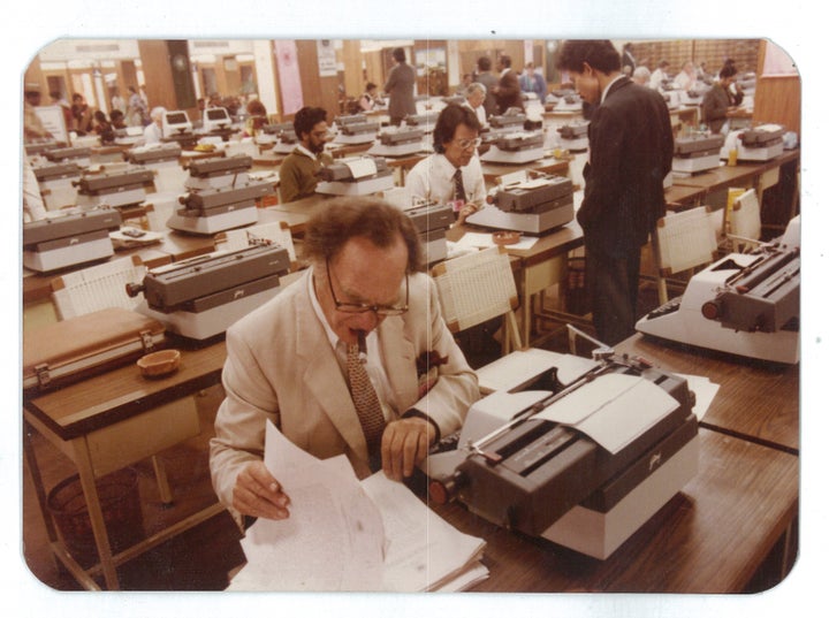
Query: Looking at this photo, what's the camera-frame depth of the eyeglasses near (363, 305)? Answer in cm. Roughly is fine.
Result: Estimated at 166 centimetres.
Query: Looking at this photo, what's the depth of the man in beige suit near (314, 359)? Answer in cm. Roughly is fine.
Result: Estimated at 173 centimetres.
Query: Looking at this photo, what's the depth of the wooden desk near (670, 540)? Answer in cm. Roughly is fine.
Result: Estimated at 150 centimetres.
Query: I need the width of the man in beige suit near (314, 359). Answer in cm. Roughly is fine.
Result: I'd say 40 centimetres.
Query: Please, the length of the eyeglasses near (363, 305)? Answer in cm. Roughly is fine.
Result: Somewhere around 14 centimetres.
